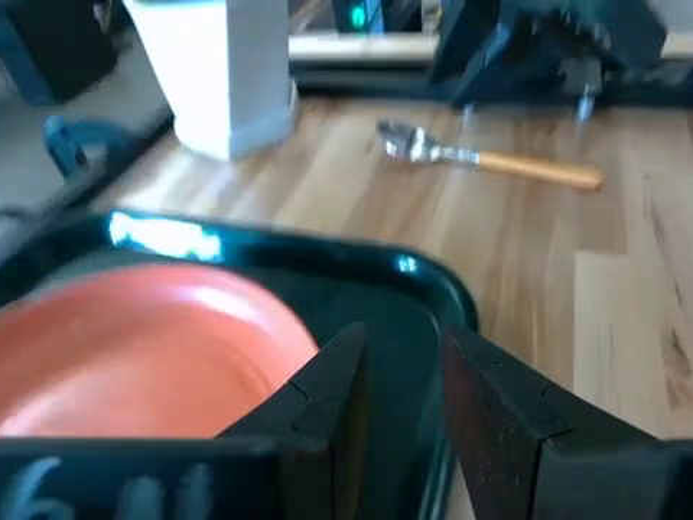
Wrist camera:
### Pixel (65, 279) or pixel (328, 171), which one's closer?
Should be pixel (65, 279).

### Could you estimate how far pixel (578, 230) is from the camera?
12.4 inches.

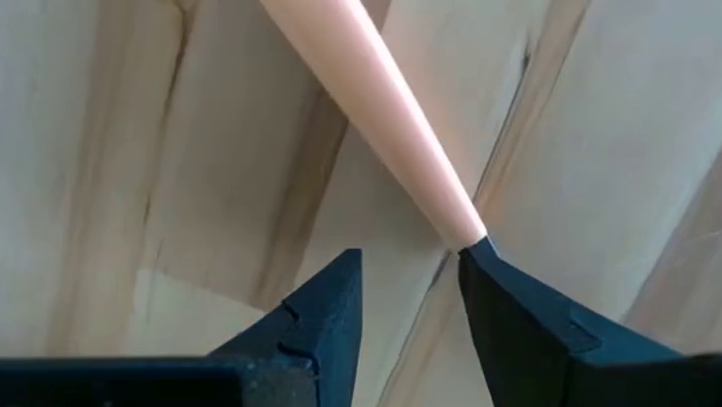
### Could you estimate how far pixel (326, 351) is from the camera?
2.5 inches.

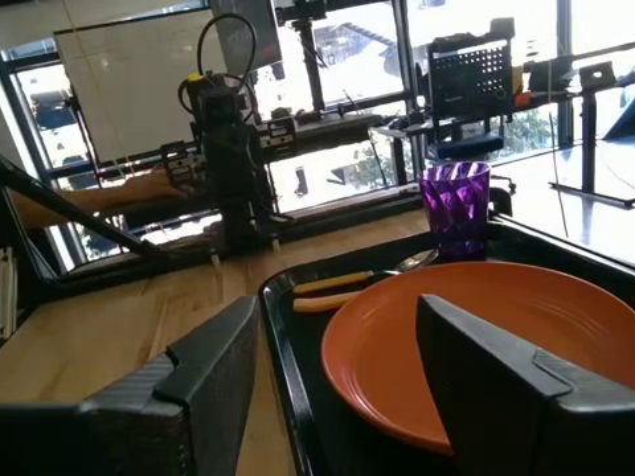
### Could you estimate how far pixel (461, 224) is from the camera?
22.8 inches.

